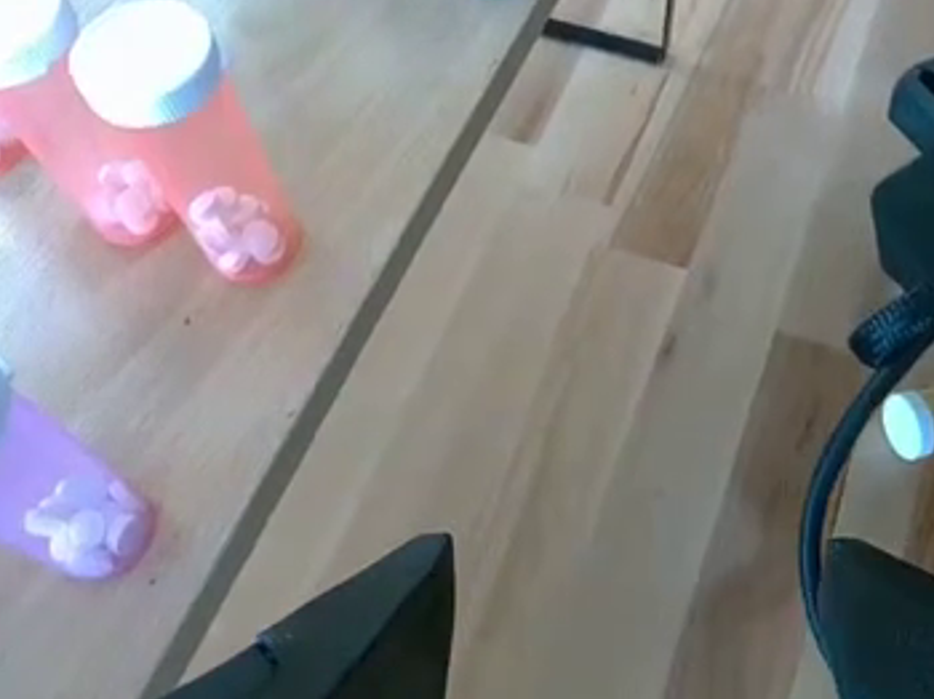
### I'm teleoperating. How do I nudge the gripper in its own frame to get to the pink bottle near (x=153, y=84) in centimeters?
Left by 8.8cm / up by 6.1cm / forward by 7.2cm

